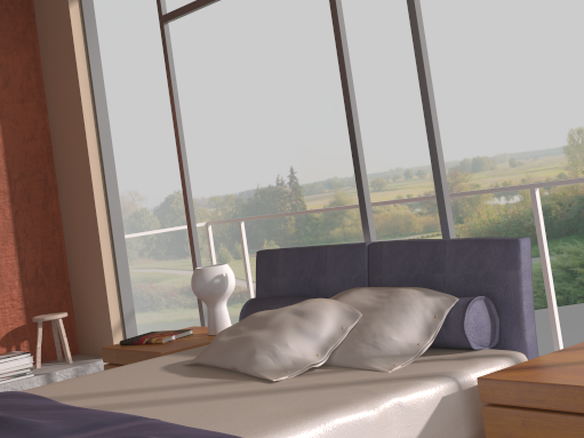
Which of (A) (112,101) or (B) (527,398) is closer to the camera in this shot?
(B) (527,398)

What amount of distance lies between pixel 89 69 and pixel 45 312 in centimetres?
178

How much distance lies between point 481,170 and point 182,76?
24.3ft

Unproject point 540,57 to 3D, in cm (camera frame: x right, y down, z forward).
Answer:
(584, -378, 2351)

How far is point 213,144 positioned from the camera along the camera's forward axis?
78.6 feet

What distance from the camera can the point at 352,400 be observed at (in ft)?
10.2

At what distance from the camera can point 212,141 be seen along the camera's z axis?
2396 centimetres

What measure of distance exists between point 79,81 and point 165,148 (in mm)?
17094

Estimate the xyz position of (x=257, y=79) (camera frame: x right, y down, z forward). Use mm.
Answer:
(-812, -3302, 23853)

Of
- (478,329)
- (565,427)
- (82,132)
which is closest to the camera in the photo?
(565,427)

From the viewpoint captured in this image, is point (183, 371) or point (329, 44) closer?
point (183, 371)

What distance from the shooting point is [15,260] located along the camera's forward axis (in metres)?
7.28

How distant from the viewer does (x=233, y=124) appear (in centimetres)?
2392

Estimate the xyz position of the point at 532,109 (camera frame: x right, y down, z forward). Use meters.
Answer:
(5.64, -2.57, 23.56)

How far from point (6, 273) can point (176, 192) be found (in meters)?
16.9

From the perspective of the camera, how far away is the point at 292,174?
23.9 m

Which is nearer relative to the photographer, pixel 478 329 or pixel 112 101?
pixel 478 329

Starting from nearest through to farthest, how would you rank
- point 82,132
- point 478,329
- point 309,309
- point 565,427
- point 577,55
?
point 565,427 → point 478,329 → point 309,309 → point 82,132 → point 577,55

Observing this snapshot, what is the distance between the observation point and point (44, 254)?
740 centimetres

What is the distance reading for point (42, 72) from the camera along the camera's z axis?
24.5 feet

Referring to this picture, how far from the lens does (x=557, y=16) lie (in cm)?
2345

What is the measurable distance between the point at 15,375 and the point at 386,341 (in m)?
3.79

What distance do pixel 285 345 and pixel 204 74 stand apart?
20612mm
